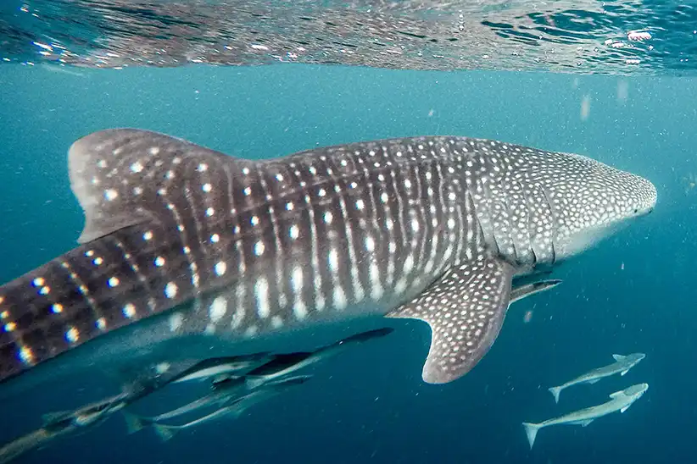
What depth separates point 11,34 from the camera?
15945 millimetres

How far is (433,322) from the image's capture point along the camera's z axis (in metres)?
4.62

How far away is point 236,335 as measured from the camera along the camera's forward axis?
424 cm

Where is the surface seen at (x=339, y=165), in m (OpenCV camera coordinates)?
(-0.09, -0.67, 4.68)

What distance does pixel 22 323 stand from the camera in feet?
10.5

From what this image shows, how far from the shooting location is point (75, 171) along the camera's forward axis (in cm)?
384

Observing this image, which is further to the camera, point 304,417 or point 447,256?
point 304,417

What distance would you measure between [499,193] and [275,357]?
3.04 m

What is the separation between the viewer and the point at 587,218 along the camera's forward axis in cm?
551

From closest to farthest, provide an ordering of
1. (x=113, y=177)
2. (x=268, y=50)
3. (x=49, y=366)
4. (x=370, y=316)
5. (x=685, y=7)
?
(x=49, y=366) → (x=113, y=177) → (x=370, y=316) → (x=685, y=7) → (x=268, y=50)

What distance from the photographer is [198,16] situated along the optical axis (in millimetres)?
13070

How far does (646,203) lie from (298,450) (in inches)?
368

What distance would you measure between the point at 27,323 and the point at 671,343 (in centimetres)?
2046

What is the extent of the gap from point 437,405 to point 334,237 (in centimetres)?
921

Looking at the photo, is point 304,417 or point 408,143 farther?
point 304,417

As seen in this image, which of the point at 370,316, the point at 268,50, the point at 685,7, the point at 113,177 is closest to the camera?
the point at 113,177

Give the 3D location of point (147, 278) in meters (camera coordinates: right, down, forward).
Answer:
(-1.59, 0.37, 3.71)

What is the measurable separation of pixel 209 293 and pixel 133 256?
67 cm

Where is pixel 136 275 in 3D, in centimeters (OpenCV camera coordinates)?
(-167, 34, 367)

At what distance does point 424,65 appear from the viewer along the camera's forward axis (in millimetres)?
21641

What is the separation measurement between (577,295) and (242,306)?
15612 mm

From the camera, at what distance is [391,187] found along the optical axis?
4.77 m

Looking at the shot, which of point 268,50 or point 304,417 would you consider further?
point 268,50
